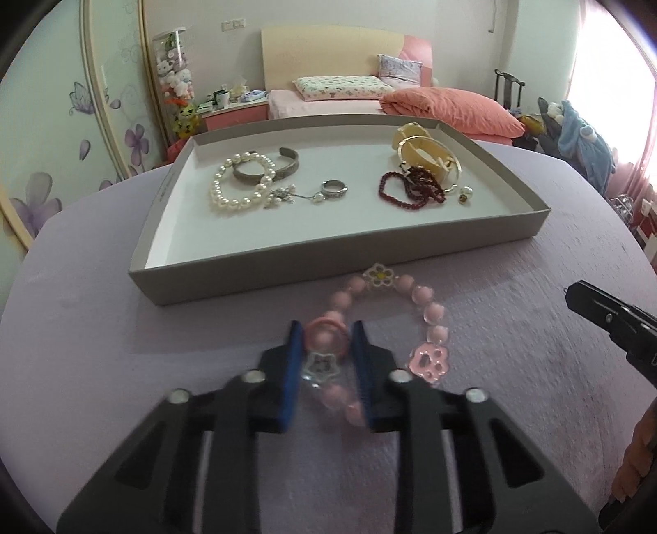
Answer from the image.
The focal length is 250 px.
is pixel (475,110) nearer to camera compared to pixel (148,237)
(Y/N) N
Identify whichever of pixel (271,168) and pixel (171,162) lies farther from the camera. pixel (171,162)
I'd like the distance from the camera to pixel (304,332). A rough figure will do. ~12 centimeters
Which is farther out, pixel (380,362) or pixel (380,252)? pixel (380,252)
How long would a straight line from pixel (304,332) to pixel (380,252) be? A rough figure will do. ~6 centimeters
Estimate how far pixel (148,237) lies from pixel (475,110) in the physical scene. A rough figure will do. ~138 centimeters
